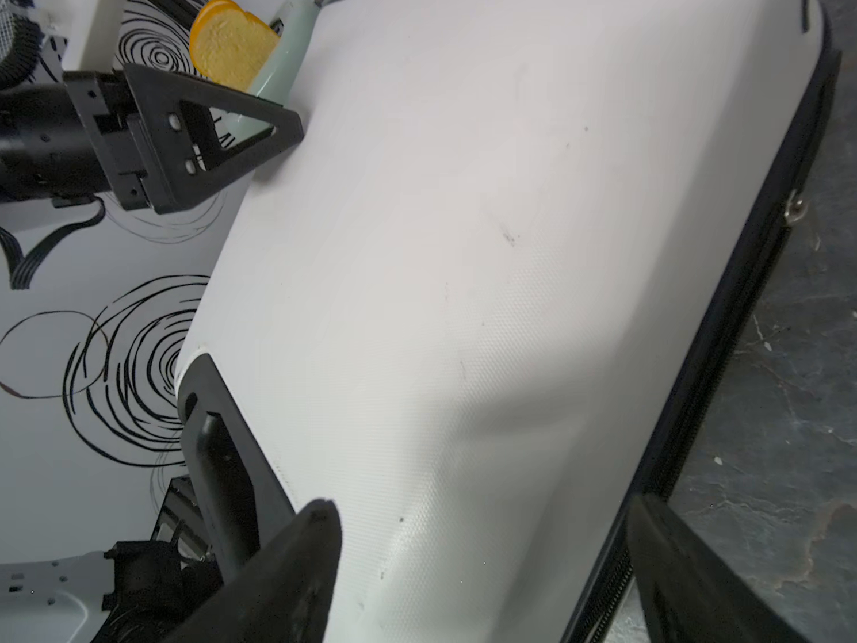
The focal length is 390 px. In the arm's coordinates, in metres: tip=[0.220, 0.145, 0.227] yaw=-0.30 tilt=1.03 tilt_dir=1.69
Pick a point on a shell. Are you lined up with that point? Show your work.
Shell: pixel (510, 221)
Spot straight below the gripper: (501, 515)
Offset right in the picture ≈ 0.007 m
Offset up in the picture ≈ 0.080 m
Picture right, in the arm's axes = (cos(yaw), sin(yaw)) = (cos(-0.30), sin(-0.30)) = (0.955, -0.296)
Picture up, in the arm's axes = (-sin(yaw), cos(yaw)) = (0.296, 0.955)
Move = offset right * picture right + offset up * picture up = 0.007 * (0.955, -0.296) + 0.080 * (0.296, 0.955) = (0.030, 0.074) m
Goal = tip + move = (0.220, 0.145) + (0.030, 0.074) = (0.250, 0.219) m
Length of the move = sqrt(0.030^2 + 0.074^2) = 0.080 m
Lined up (within 0.02 m)? 0.080 >= 0.02, so no
